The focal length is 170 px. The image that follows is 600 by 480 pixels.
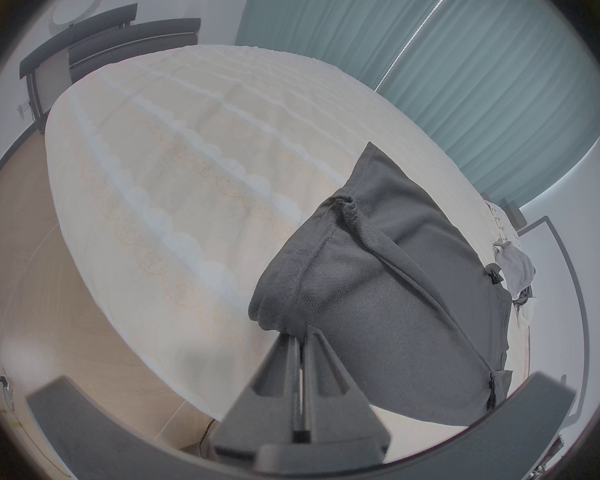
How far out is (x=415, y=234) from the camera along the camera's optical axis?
0.643ft

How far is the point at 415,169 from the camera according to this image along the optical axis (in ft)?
1.03

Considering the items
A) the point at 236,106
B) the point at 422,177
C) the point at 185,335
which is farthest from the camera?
the point at 422,177

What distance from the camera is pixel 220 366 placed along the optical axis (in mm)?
75

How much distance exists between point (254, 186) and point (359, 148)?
19.5 centimetres

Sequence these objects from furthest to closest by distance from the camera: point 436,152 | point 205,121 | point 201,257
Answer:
point 436,152 > point 205,121 > point 201,257

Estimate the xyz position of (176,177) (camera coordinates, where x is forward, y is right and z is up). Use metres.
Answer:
(0.112, -0.097, 0.050)

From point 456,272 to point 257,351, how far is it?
0.30 metres

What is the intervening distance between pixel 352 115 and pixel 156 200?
15.50 inches

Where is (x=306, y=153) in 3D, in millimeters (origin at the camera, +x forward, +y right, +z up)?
(182, 7, 99)

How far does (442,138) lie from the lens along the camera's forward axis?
1030 millimetres

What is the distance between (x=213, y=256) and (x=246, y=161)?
94 millimetres

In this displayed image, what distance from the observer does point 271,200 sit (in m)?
0.14

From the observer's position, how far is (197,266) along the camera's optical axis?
0.09 metres

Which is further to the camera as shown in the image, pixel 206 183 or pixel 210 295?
pixel 206 183

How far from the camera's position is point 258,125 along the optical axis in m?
0.18

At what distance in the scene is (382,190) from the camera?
193mm

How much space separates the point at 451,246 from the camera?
22.4 centimetres

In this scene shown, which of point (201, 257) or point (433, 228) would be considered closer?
point (201, 257)

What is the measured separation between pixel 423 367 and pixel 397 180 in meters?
0.24

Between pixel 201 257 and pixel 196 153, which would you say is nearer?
pixel 201 257

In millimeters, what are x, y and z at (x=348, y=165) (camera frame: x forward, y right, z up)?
(203, 62, 94)

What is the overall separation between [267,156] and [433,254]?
24.4 cm
